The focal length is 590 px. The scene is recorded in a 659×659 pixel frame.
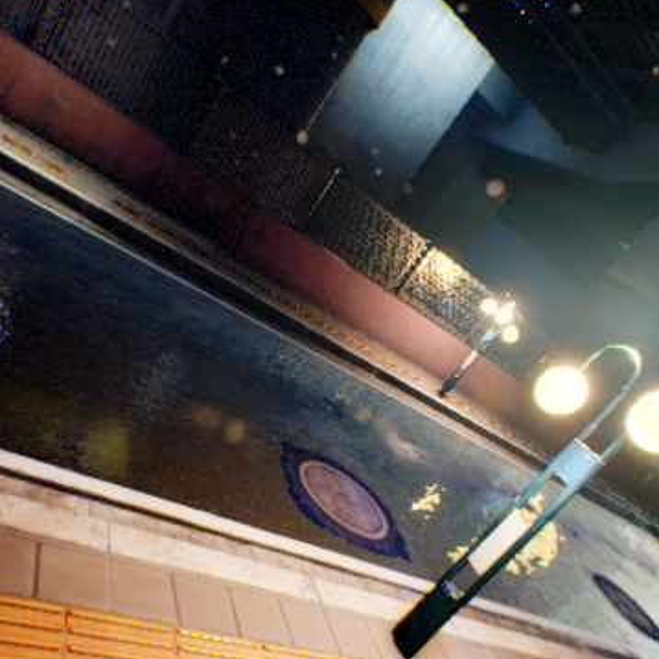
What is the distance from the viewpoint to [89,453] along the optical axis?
365 centimetres

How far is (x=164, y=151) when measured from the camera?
10.1 m

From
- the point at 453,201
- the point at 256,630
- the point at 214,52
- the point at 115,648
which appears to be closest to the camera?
the point at 115,648

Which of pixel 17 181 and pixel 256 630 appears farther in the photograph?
pixel 17 181

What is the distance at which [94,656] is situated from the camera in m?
2.14

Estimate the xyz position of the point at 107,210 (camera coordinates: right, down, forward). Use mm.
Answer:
(-3060, -1558, 8334)

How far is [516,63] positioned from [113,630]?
64.3 feet

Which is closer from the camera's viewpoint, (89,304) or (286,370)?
(89,304)

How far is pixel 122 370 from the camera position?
4936 mm

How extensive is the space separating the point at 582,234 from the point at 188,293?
39.0m

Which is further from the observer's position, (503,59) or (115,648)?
(503,59)

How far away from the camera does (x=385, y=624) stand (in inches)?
143

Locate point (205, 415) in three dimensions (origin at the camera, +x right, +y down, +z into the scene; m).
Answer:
(-1.12, 0.79, 5.18)

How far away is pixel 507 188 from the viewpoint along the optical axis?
26783 millimetres

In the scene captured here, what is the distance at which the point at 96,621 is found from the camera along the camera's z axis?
229 cm

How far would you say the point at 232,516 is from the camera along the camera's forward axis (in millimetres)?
4032

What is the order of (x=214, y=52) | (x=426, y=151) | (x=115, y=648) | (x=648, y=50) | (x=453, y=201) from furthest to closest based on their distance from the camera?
1. (x=453, y=201)
2. (x=426, y=151)
3. (x=648, y=50)
4. (x=214, y=52)
5. (x=115, y=648)

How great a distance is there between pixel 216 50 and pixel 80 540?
411 inches

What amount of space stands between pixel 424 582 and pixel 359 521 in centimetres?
78

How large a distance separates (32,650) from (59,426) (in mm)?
1909

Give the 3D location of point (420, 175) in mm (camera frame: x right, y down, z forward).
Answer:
(3826, -6295, 26706)

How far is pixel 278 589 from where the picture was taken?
3.25 m

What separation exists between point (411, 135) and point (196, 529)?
858 inches
